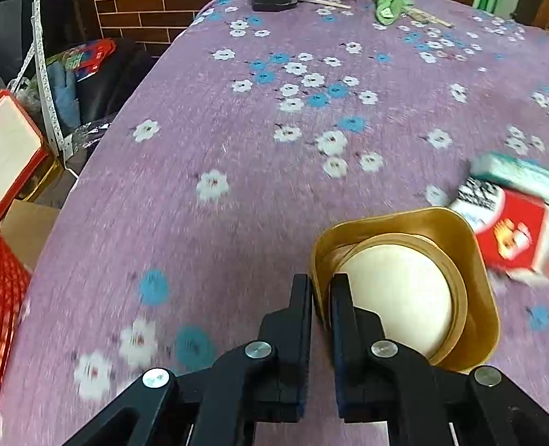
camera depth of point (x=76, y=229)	20.3 centimeters
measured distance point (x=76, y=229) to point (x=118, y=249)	4.1 centimeters
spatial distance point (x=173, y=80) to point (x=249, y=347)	29.2 centimeters
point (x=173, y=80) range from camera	29.9 centimeters
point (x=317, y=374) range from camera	15.7 centimeters
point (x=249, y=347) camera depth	8.3 centimeters
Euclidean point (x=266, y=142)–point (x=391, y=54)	21.8 centimeters
